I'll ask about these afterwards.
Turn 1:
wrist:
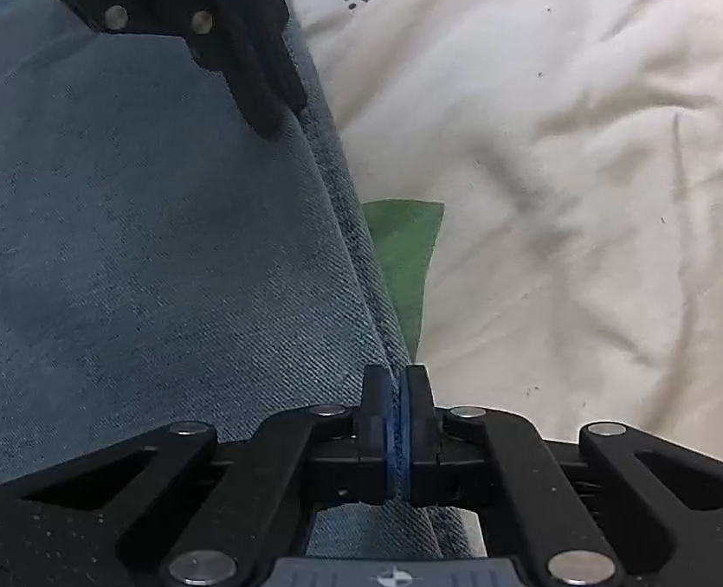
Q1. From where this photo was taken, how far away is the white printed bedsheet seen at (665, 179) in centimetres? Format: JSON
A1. {"result_cm": 20.7}

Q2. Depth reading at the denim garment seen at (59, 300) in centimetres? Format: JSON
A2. {"result_cm": 21.5}

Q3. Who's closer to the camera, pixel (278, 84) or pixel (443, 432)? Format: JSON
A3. {"result": "pixel (443, 432)"}

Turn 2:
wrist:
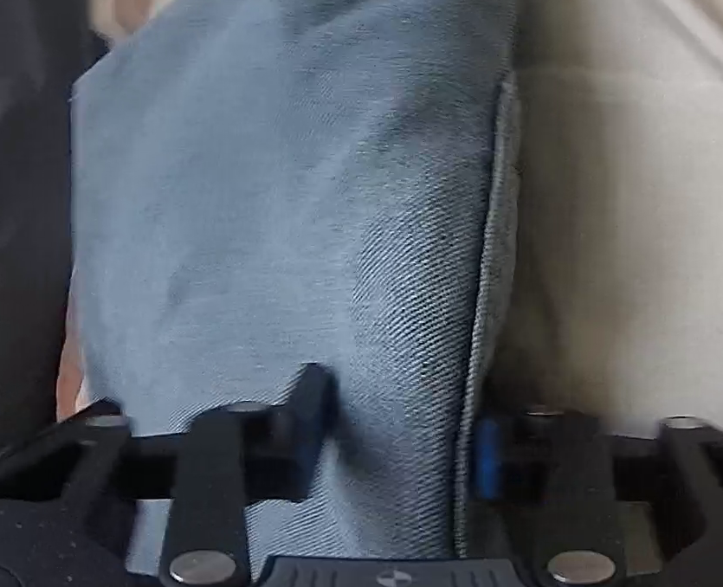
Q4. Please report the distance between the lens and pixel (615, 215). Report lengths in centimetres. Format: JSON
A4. {"result_cm": 13.8}

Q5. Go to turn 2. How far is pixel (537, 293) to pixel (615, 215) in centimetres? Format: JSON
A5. {"result_cm": 2.8}

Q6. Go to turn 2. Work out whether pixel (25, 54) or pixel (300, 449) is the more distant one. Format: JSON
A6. {"result": "pixel (25, 54)"}

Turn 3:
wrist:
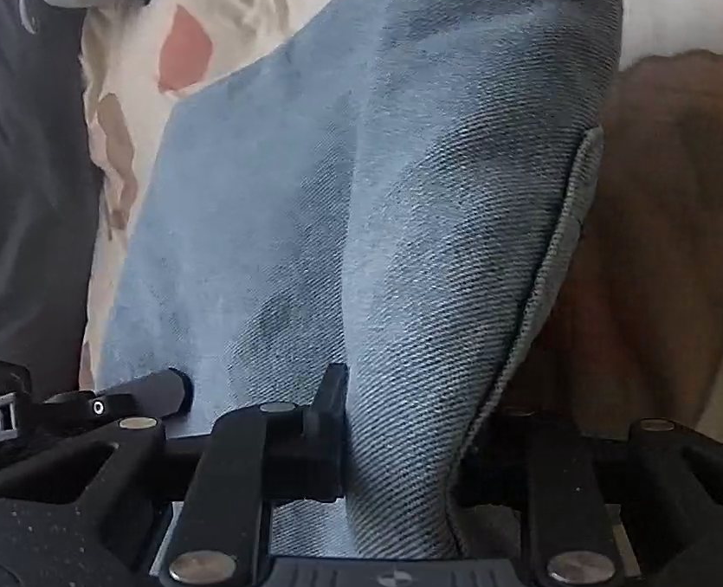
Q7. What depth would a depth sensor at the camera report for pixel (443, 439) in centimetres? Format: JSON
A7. {"result_cm": 9.2}

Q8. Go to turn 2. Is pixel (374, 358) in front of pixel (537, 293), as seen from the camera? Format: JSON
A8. {"result": true}

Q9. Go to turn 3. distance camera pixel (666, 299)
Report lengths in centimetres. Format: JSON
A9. {"result_cm": 19.2}

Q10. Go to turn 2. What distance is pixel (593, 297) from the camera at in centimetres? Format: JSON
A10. {"result_cm": 14.2}

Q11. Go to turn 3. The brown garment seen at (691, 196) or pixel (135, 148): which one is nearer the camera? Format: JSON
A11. {"result": "brown garment seen at (691, 196)"}

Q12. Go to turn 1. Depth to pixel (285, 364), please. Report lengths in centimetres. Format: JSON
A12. {"result_cm": 19.5}

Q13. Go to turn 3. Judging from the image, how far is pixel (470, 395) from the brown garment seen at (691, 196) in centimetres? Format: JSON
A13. {"result_cm": 14.0}

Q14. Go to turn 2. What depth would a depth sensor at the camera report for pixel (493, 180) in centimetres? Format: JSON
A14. {"result_cm": 11.4}

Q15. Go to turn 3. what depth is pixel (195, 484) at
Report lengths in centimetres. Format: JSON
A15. {"result_cm": 7.6}

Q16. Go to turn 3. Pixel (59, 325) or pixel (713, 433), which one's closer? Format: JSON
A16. {"result": "pixel (713, 433)"}

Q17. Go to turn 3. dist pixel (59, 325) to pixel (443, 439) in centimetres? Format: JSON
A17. {"result_cm": 77.0}

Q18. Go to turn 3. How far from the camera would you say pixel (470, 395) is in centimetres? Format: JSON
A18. {"result_cm": 9.2}

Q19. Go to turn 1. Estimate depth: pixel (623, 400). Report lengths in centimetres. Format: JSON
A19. {"result_cm": 18.7}

